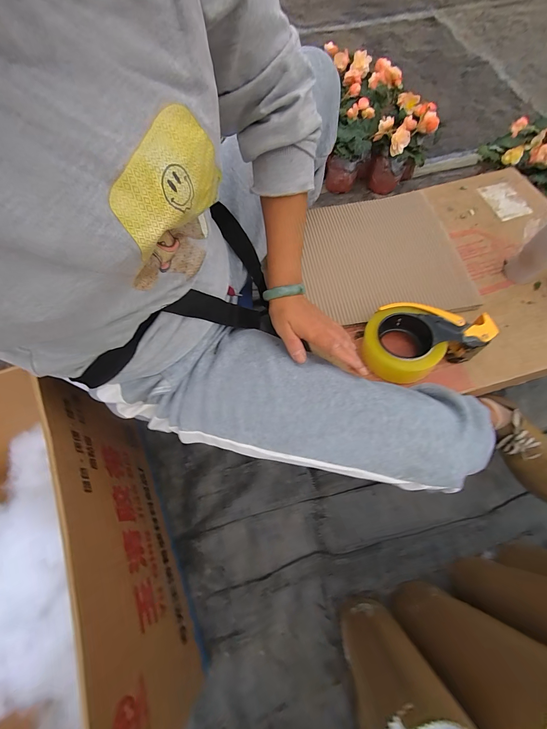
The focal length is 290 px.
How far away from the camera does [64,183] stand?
0.135 meters

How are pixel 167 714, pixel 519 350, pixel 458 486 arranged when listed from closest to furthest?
1. pixel 458 486
2. pixel 167 714
3. pixel 519 350

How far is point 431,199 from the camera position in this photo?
1.946 feet

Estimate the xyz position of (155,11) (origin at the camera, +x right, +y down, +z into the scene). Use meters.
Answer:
(-0.061, -0.181, 0.147)

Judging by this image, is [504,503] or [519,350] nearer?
[519,350]

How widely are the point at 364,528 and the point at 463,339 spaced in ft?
1.280

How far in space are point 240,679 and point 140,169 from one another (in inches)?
27.15

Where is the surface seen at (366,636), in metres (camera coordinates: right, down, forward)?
(0.122, 0.357, 0.378)

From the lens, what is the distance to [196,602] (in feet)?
1.675

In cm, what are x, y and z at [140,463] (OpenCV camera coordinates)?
(-26.1, 19.5, 56.4)

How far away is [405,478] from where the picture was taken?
297 mm

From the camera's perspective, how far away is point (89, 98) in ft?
0.460

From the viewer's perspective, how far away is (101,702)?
255 mm

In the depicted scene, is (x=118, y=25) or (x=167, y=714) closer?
(x=118, y=25)

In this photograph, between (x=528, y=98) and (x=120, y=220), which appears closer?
(x=120, y=220)

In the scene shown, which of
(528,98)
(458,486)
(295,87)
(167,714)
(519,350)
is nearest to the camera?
(295,87)

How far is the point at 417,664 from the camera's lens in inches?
12.64

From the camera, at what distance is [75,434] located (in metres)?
0.394

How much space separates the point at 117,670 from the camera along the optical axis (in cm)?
28.6

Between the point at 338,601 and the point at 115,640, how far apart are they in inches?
14.33

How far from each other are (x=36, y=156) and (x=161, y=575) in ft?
1.740

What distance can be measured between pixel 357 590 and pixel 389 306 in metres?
0.491

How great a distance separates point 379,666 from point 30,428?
1.989 feet
